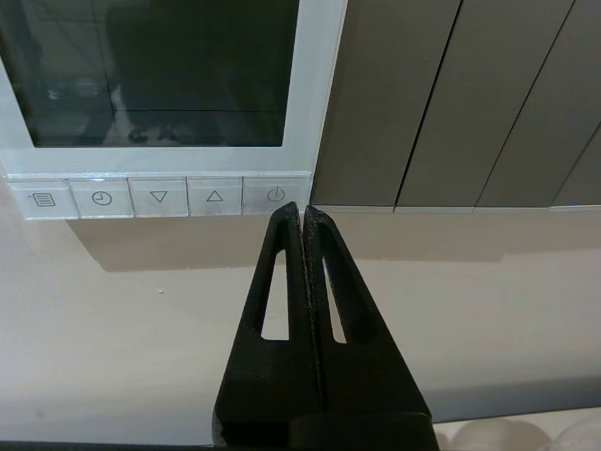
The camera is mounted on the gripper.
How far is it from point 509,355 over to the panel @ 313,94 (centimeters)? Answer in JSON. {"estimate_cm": 23.8}
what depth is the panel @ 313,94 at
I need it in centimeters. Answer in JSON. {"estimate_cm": 10.4}
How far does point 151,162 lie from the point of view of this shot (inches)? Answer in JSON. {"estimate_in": 4.3}
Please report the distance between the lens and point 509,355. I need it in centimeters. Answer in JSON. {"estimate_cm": 26.7}
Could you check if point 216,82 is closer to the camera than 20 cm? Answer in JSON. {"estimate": true}
